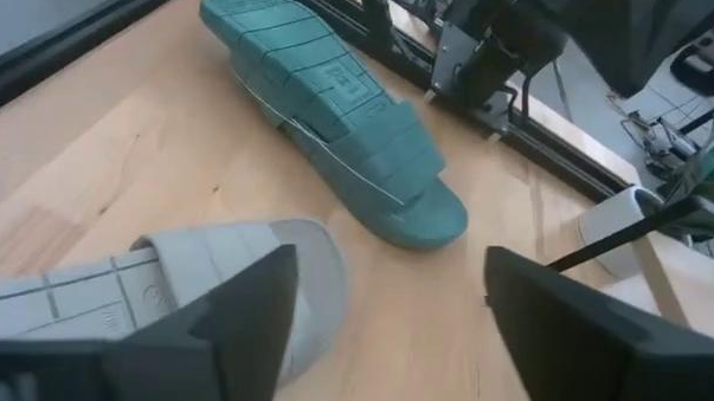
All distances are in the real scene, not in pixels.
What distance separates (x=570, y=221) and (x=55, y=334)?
21.25 inches

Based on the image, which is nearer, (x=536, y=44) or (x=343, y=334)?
(x=343, y=334)

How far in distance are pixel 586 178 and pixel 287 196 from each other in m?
0.461

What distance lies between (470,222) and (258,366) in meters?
0.353

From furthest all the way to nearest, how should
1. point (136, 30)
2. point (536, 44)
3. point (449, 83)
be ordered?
point (449, 83) > point (536, 44) > point (136, 30)

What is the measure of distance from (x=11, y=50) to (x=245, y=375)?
0.313 metres

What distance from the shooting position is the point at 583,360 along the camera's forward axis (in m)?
0.068

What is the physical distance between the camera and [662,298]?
0.237 m

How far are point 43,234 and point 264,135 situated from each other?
0.575 feet

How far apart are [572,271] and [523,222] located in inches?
3.17

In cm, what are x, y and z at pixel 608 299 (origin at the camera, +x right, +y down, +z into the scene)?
(4.7, 1.9, 7.3)

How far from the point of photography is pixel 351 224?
1.089ft

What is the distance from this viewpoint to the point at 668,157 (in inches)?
134.70

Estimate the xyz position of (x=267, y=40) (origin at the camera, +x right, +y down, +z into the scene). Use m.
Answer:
(-0.072, -0.128, 0.309)

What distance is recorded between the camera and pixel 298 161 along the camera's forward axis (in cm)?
34.1

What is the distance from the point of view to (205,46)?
362 mm

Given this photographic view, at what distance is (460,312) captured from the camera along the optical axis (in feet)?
1.107

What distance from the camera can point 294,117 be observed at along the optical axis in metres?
0.323

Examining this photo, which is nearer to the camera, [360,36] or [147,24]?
[147,24]

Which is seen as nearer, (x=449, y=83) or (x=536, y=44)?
(x=536, y=44)

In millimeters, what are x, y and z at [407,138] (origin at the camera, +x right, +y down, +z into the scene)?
(43, -52, 333)

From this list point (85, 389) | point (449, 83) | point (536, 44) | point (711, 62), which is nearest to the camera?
point (85, 389)

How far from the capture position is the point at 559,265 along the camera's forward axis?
0.300 meters
